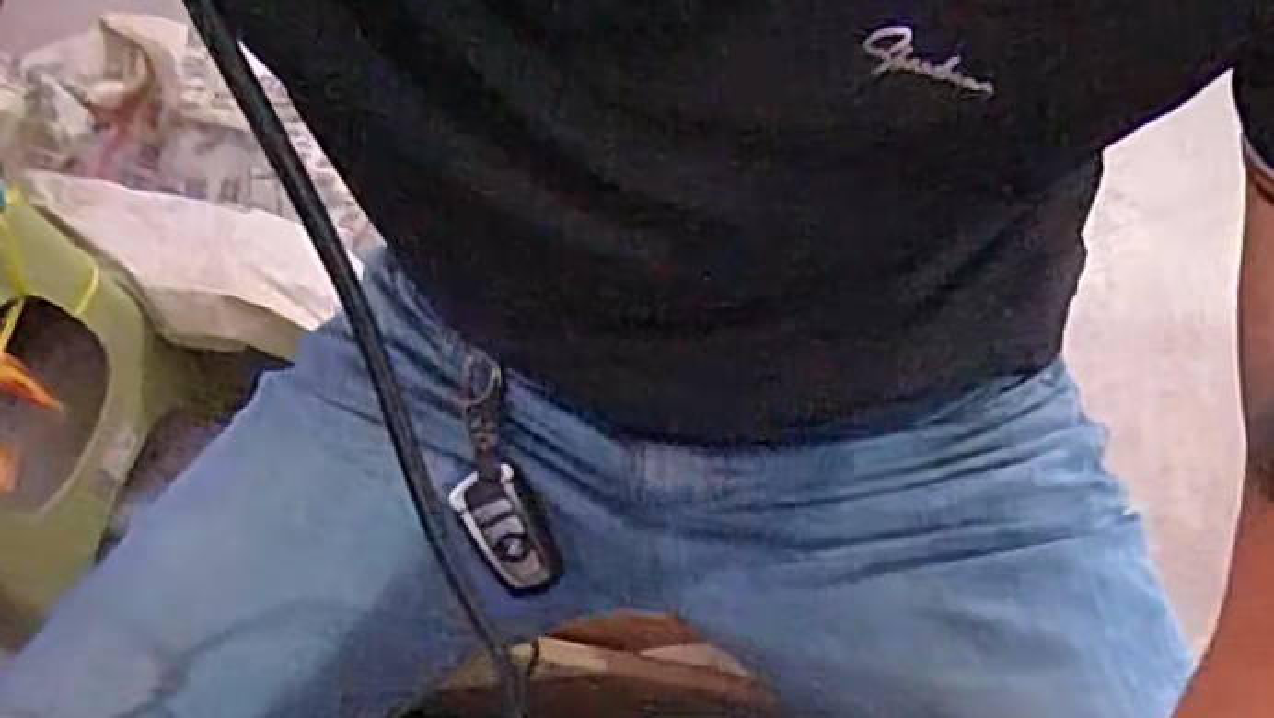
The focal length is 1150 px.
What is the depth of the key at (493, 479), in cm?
59.0
